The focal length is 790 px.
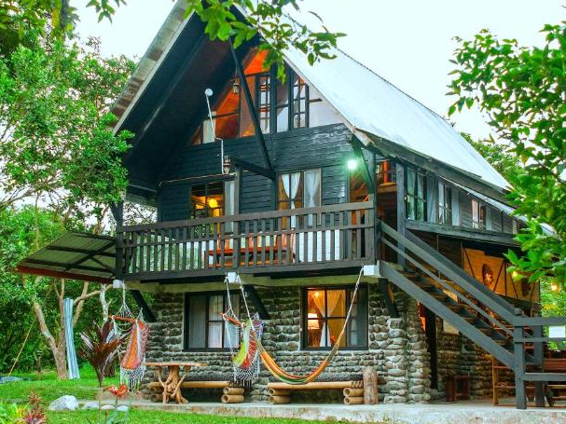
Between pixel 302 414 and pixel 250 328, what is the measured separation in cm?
176

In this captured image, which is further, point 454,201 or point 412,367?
point 454,201

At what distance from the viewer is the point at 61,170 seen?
17.3 m

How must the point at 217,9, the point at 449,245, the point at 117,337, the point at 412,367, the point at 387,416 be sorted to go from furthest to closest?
the point at 449,245 > the point at 412,367 > the point at 387,416 > the point at 117,337 > the point at 217,9

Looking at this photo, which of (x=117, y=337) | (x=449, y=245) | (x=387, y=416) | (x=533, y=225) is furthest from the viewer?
(x=449, y=245)

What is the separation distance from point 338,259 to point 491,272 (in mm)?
5761

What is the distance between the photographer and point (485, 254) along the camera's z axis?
18332 millimetres

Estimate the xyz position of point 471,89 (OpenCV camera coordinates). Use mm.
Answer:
(1151, -746, 4790)

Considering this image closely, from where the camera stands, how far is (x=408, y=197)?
51.8 feet

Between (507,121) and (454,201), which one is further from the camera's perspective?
(454,201)

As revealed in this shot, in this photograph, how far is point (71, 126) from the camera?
17.2 metres

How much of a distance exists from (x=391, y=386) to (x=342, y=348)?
125cm

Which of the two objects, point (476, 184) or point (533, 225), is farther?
point (476, 184)

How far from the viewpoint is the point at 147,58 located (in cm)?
1626

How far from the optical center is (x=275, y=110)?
53.7 feet

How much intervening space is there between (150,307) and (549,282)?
15504mm

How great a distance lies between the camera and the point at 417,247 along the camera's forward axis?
13.7 m

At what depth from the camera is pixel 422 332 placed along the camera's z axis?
49.2ft

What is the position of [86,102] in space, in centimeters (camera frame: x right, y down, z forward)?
(-436, -244, 1753)

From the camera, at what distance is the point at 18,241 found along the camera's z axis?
17143 mm

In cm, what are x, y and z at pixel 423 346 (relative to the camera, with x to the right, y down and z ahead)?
(269, 257, 1494)

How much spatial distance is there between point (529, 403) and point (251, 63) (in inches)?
347

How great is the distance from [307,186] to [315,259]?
2.12 m
